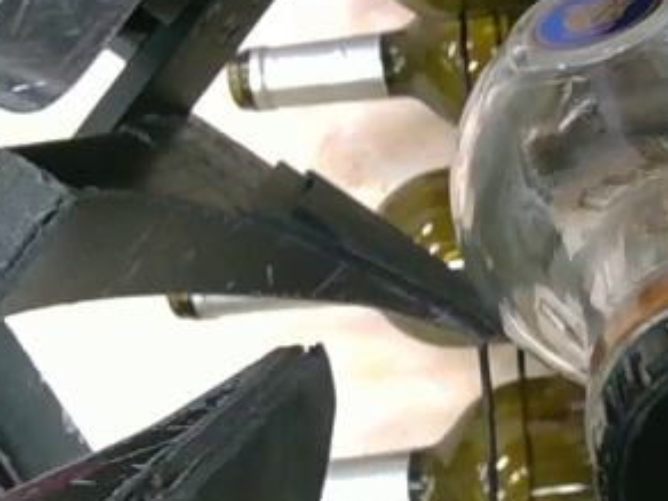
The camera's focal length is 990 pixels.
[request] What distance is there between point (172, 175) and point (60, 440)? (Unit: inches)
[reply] ~14.5 in
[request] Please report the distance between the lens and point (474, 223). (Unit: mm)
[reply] ~183 mm
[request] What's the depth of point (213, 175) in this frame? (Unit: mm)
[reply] ~176 mm
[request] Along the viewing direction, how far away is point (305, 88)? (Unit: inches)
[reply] ~17.4 in
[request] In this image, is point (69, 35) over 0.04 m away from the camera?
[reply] yep
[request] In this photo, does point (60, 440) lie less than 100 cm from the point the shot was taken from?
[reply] yep
